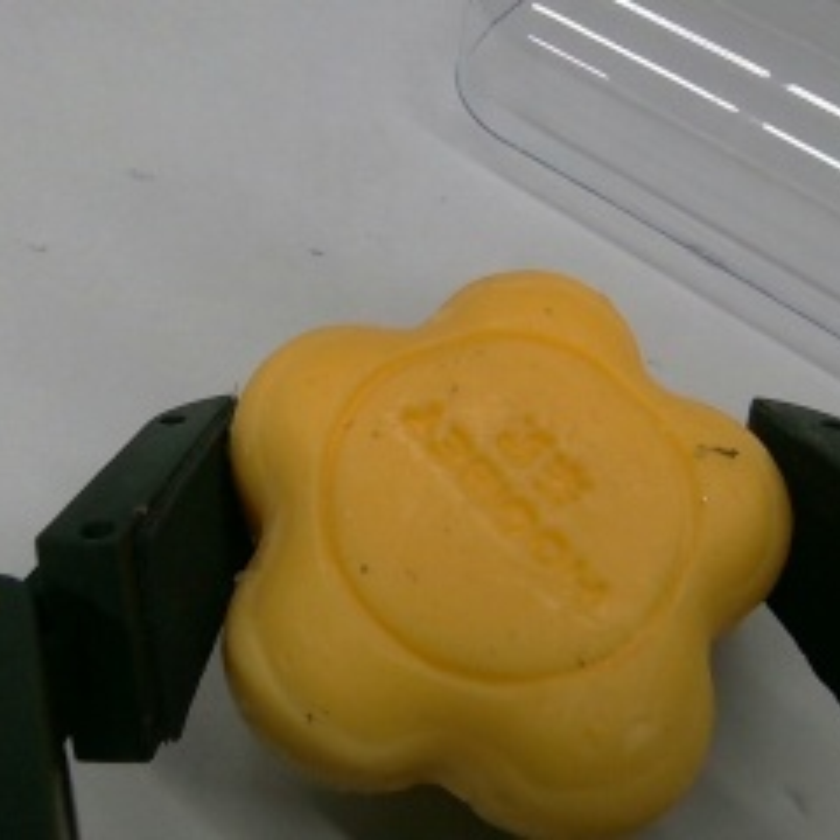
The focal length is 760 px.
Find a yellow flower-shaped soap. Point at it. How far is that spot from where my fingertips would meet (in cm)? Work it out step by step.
Where the fingertips would meet: at (485, 463), depth ≈ 11.2 cm
Yellow flower-shaped soap: at (516, 512), depth ≈ 7.6 cm
Ahead = object depth − fingertip depth = 7.6 − 11.2 = -3.6 cm
Right of the fingertips ≈ 0.0 cm
Down from the fingertips ≈ 0.3 cm
Total distance = √(ahead² + right² + down²) = √((-3.6)² + 0.0² + 0.3²) = 3.6 cm
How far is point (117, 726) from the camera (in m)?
0.066
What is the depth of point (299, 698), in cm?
7.2
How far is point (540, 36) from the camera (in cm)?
15.9
